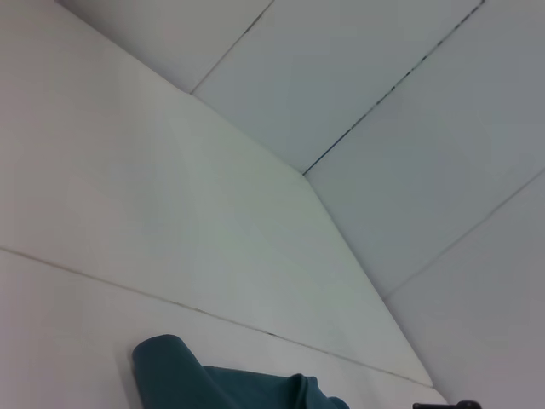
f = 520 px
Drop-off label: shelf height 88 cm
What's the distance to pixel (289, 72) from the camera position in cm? It's 102.8 centimetres away.
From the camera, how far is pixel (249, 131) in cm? About 108.8 centimetres from the camera.
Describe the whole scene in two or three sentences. Most of the view is filled by plain off-white and grey panels, divided by thin straight seams that run at a slant. Some dark teal fabric pokes up from the bottom edge, and a small part of something black shows near the bottom right corner.
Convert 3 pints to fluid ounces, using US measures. 48 US fluid ounces
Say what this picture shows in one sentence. A piece of dark teal fabric lies at the bottom edge of the view, against plain pale panels with thin seams between them.
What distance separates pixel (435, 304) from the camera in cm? Close to 95.3 centimetres.
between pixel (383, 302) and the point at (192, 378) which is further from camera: Pixel (383, 302), by depth.
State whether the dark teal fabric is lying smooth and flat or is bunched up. Bunched up
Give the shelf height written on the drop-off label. The shelf height on the label is 88 cm.
